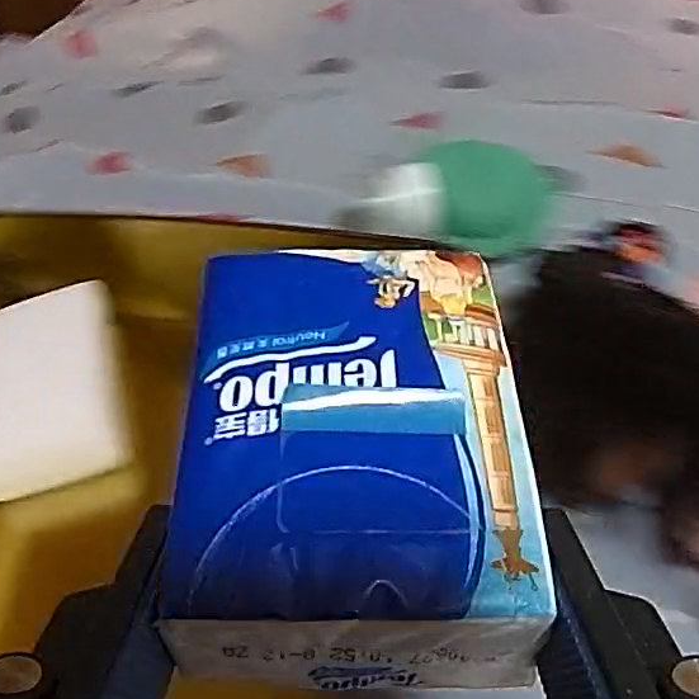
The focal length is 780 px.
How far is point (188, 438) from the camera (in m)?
0.111
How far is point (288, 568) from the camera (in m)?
0.096
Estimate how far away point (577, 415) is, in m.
0.213
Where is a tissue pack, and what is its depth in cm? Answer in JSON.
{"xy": [355, 518], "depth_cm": 10.0}
